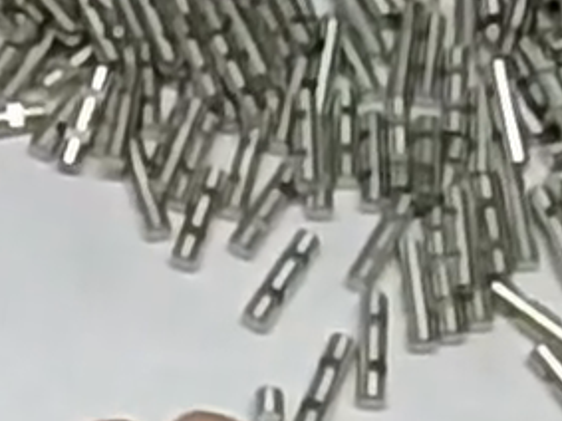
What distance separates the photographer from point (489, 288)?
257 millimetres

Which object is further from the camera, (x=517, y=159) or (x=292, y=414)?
(x=517, y=159)

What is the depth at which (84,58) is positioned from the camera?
10.77 inches

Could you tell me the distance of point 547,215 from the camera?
265 mm

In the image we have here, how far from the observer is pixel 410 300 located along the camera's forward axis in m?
0.255

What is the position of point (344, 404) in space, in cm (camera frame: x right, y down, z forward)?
(1.0, 3.2, 24.7)

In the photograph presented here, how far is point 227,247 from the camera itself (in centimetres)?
25.9

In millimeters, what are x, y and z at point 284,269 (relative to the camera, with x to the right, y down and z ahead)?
(1, 10, 255)

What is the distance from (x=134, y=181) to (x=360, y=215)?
1.61 inches

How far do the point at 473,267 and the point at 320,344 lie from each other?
30 millimetres

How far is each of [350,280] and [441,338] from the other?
18 mm

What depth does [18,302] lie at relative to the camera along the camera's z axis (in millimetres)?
252

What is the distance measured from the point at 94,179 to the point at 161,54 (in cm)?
2.7

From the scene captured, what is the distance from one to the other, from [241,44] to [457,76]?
1.63 inches

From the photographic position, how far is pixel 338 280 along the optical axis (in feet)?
0.845

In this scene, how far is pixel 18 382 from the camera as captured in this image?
0.244m

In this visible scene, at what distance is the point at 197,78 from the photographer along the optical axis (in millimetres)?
270

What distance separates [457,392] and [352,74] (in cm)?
6.5

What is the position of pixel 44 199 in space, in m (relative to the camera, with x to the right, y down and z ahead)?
(-0.043, -0.002, 0.263)
